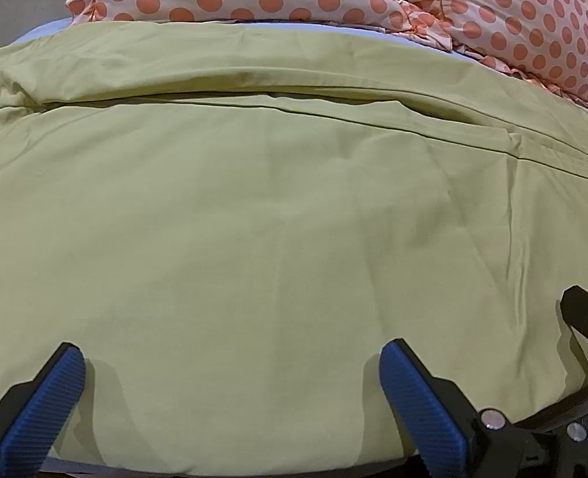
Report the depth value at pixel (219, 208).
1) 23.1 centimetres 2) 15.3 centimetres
2)
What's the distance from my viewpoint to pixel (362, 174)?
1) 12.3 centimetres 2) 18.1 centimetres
2)
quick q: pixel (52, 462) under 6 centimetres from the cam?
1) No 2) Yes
1)
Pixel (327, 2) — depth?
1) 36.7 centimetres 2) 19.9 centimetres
1)
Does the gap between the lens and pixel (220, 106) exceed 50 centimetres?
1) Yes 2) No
2)
